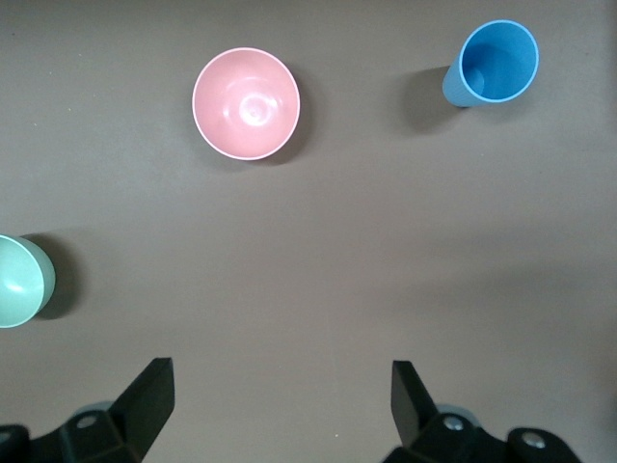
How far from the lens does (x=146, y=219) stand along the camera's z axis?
21.59 inches

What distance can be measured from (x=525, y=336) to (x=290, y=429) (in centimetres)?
38.5

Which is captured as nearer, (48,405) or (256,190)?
(256,190)

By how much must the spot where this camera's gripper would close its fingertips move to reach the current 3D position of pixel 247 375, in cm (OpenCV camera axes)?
(-8.8, 16.1, 41.2)

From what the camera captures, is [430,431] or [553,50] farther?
[553,50]

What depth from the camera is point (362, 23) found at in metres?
0.493

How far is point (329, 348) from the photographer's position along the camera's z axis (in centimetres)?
56.3

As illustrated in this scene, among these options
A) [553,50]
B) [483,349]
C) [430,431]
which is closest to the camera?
[430,431]

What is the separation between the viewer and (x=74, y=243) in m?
0.560

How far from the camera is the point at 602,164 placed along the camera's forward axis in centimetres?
50.4

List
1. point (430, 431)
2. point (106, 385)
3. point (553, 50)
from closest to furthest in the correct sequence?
point (430, 431)
point (553, 50)
point (106, 385)

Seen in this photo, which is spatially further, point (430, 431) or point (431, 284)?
point (431, 284)

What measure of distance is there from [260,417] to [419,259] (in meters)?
0.349

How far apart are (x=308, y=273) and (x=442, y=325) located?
0.214 meters

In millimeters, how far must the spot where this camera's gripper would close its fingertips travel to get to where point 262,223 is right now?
388

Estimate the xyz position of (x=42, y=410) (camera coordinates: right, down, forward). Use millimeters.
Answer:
(-438, 290, 605)

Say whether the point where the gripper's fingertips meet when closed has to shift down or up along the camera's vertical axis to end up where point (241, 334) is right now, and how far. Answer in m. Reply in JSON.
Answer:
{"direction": "down", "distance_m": 0.094}

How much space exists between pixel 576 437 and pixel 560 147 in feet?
1.437

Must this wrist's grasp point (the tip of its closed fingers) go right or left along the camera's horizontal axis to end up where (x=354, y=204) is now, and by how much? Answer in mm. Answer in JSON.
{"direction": "right", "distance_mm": 72}

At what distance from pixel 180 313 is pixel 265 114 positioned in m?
0.322

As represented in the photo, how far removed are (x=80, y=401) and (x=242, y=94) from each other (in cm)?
54.9

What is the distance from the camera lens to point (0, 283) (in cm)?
55.3

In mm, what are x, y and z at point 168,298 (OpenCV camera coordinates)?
(-217, 99, 564)

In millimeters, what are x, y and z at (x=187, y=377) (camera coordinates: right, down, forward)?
(-194, 227, 582)

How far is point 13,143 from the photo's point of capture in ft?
1.777

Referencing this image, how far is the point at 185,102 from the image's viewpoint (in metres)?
0.520

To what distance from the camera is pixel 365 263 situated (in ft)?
1.774
